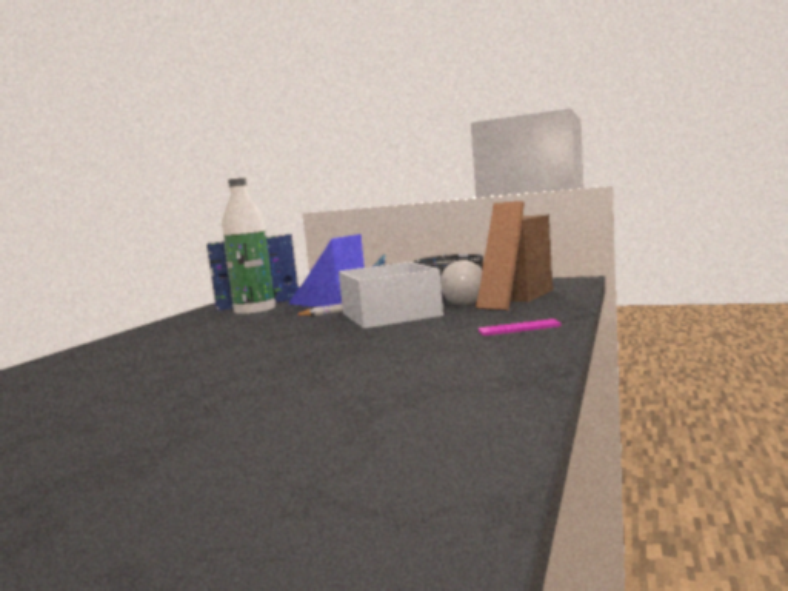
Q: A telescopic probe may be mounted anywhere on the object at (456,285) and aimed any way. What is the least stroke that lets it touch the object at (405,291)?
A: 18 millimeters
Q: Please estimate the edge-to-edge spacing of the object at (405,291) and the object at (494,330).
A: 116 millimeters
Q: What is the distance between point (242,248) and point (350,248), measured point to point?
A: 179 millimeters
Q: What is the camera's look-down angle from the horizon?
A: 10 deg
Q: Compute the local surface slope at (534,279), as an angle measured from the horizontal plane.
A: 90 deg
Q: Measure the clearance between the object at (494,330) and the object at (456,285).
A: 133 millimeters
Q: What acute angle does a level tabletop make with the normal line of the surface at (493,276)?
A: 27 deg
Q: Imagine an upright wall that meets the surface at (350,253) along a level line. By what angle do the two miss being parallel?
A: 0 deg
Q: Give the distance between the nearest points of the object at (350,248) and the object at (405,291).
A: 35 millimeters
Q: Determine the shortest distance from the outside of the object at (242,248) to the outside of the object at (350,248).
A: 24 millimeters
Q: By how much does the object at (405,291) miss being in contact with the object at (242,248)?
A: 163 millimeters
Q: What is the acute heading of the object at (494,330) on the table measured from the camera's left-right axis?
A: 7 deg
